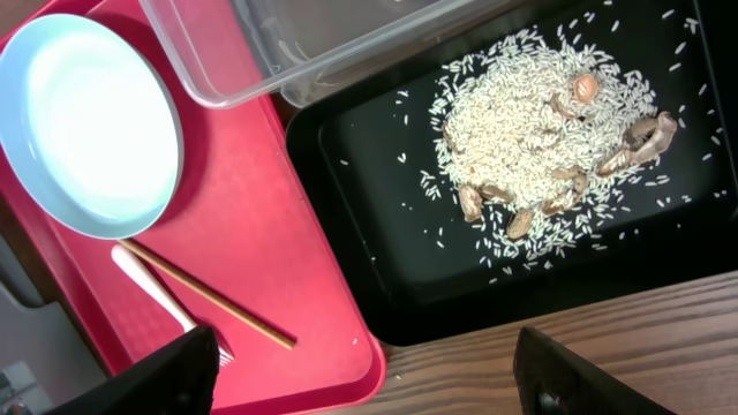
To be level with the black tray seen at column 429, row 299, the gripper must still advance 17.3 cm.
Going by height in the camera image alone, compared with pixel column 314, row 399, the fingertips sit higher.
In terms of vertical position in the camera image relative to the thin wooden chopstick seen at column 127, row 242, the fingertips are further down.
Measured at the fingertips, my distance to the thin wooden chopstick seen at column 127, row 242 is 33.9 cm.
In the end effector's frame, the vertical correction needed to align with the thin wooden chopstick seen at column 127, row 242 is 10.4 cm down.
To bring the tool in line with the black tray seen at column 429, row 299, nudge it right.
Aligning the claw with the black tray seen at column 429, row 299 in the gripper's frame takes 5.1 cm right and 12.2 cm down.
